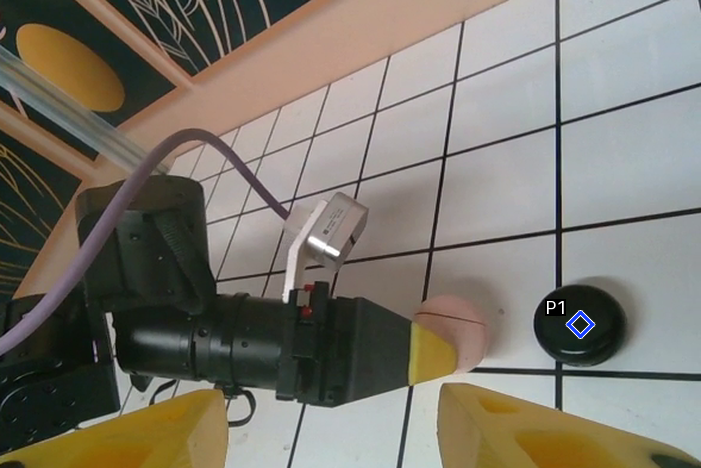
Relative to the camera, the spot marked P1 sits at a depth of 0.27 meters.
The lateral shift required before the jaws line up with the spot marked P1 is 0.15 meters right.
